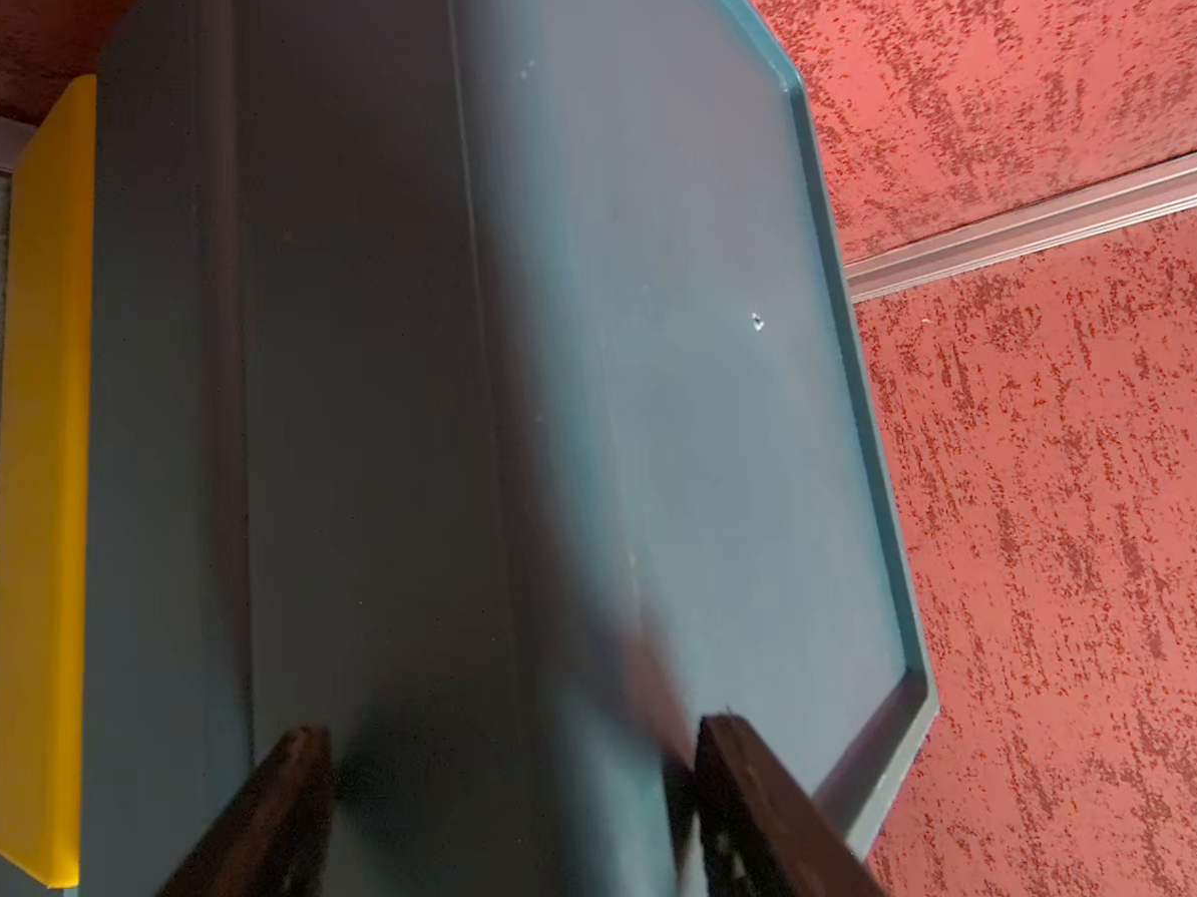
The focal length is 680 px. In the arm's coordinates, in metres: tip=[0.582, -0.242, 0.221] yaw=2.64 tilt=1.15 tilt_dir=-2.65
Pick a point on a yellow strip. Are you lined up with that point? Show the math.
Yellow strip: pixel (31, 766)
Spot straight below the gripper: (515, 753)
Offset right in the picture ~ -0.012 m
Offset up in the picture ~ -0.010 m
Picture right, in the arm's axes = (cos(yaw), sin(yaw)) = (cos(2.64), sin(2.64)) = (-0.877, 0.481)
Picture up, in the arm's axes = (-sin(yaw), cos(yaw)) = (-0.481, -0.877)
Move = offset right * picture right + offset up * picture up = -0.012 * (-0.877, 0.481) + (-0.010) * (-0.481, -0.877) = (0.015, 0.003) m
New position = tip + move = (0.582, -0.242) + (0.015, 0.003) = (0.597, -0.239) m
Length of the move = sqrt(0.015**2 + 0.003**2) = 0.015 m
Lined up (within 0.02 m)? 0.015 < 0.02, so yes
